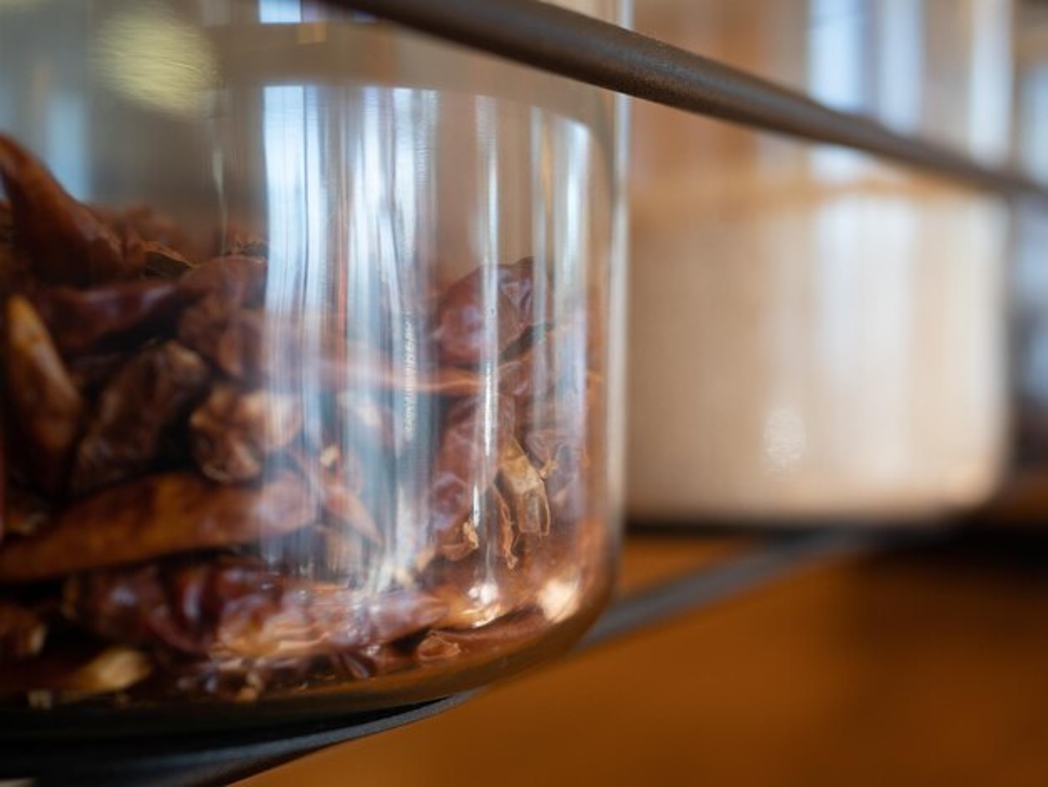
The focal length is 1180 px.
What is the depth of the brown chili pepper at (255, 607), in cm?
13.9
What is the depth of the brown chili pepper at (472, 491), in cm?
16.1
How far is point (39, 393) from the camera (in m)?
0.137
